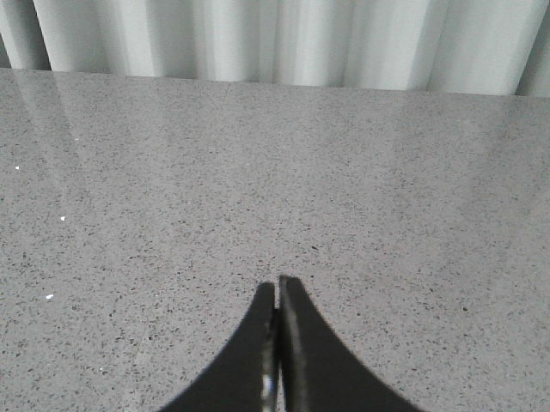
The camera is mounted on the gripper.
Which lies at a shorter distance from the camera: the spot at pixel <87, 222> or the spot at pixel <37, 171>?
the spot at pixel <87, 222>
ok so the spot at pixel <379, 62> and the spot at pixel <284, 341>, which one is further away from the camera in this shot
the spot at pixel <379, 62>
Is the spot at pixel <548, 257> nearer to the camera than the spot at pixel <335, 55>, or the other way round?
the spot at pixel <548, 257>
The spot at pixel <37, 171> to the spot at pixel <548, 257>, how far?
19.8 inches
